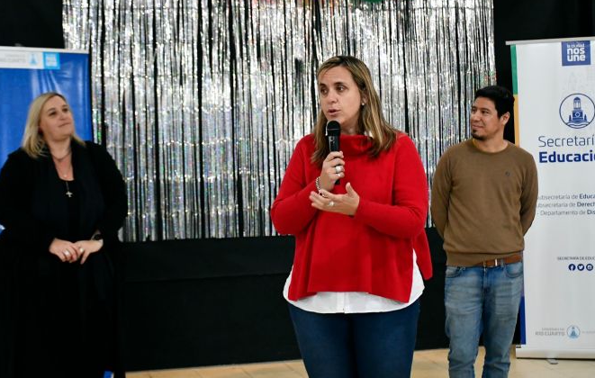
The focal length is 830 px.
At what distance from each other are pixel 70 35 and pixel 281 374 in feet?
8.50

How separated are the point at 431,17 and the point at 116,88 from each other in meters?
2.30

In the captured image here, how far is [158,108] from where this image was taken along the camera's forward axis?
18.3 feet

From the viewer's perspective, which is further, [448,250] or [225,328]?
[225,328]

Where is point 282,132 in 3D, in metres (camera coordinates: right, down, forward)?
(-0.11, -0.39, 5.79)

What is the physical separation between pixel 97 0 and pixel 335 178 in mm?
3738

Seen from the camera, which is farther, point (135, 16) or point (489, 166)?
point (135, 16)

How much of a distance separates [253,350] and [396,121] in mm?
1926

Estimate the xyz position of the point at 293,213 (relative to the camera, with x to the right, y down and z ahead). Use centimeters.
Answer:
(-1, 7, 237)

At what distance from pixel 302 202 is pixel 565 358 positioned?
377cm

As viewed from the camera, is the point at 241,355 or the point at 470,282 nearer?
the point at 470,282

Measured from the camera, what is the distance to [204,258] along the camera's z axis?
5.64 m

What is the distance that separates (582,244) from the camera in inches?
215

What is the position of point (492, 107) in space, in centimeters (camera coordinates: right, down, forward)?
(90, -38, 383)

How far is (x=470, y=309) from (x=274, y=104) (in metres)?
2.50

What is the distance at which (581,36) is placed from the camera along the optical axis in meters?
6.20

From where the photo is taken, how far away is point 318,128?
96.5 inches

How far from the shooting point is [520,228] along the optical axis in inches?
153

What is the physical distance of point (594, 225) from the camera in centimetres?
545

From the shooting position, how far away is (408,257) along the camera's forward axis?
243 centimetres

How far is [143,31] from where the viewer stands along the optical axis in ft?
18.2
